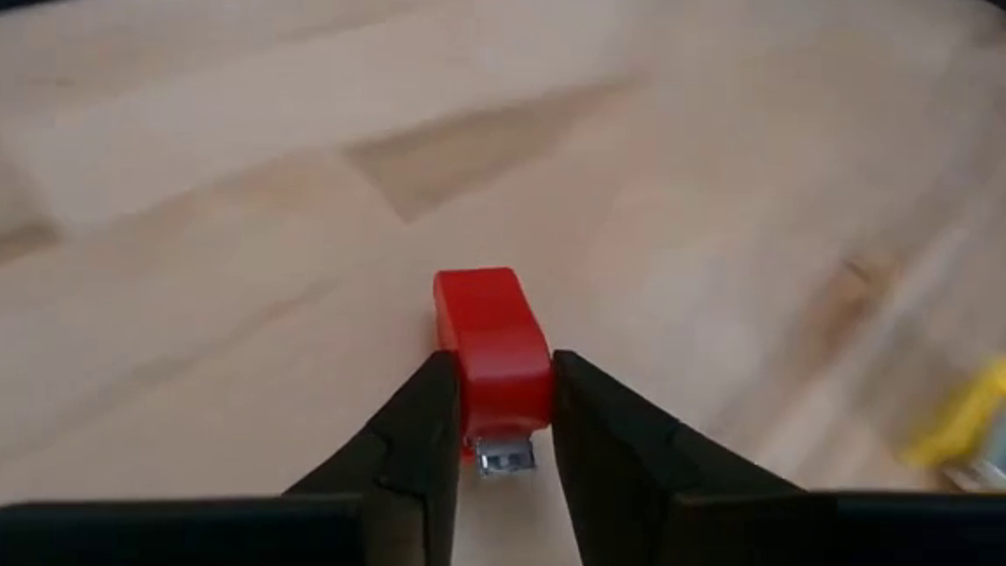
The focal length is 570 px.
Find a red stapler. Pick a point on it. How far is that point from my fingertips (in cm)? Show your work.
Where the fingertips would meet: pixel (513, 373), depth ≈ 10.9 cm
Red stapler: pixel (491, 350), depth ≈ 9.9 cm
Forward = object depth − fingertip depth = 9.9 − 10.9 = -1.0 cm
Right of the fingertips ≈ -0.5 cm
Down from the fingertips ≈ -0.6 cm
Straight-line distance = √(forward² + right² + down²) = √((-1.0)² + (-0.5)² + (-0.6)²) = 1.3 cm
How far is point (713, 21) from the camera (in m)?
0.254
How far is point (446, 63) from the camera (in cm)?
20.3
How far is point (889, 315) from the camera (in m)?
0.160
